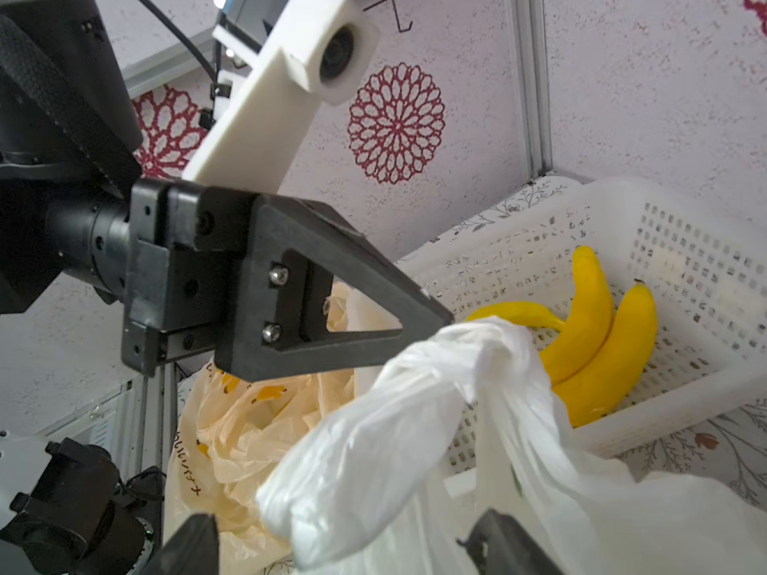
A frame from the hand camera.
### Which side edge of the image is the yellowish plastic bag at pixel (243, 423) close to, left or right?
left

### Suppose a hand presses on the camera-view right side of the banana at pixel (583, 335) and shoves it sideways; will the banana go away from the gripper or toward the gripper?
toward the gripper

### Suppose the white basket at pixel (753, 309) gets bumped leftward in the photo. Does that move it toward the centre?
yes

